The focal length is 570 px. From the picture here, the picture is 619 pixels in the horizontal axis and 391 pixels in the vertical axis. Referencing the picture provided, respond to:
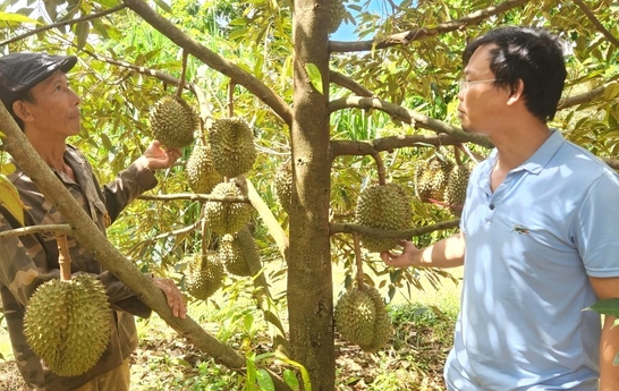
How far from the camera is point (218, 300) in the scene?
447 cm

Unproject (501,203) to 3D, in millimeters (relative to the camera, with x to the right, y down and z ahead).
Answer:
(436, 18, 1304)

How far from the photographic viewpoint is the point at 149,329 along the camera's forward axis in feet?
12.9

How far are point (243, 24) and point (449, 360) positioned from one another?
4.55ft

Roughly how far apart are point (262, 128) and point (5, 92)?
1487mm

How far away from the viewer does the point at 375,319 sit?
1.77 metres

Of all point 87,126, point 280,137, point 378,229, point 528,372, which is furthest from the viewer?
point 280,137

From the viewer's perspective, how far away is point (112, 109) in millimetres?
2436

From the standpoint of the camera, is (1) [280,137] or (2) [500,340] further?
(1) [280,137]

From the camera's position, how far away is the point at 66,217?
1039mm

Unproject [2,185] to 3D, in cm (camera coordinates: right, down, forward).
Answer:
(-28, -1, 52)

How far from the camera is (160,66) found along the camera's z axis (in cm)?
213

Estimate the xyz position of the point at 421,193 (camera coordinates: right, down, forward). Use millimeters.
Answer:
(378, -7, 1941)

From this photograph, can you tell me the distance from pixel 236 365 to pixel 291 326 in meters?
0.40

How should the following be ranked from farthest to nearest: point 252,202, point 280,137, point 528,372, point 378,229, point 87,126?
point 280,137, point 87,126, point 252,202, point 378,229, point 528,372

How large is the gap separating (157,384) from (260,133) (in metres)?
1.56

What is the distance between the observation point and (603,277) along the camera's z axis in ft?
3.63

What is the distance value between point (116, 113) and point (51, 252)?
854 millimetres

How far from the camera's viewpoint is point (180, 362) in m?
2.26

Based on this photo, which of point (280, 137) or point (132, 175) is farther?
point (280, 137)

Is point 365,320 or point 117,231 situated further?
point 117,231

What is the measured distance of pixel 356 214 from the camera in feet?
5.65

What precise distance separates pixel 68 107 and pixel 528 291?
1.36 meters
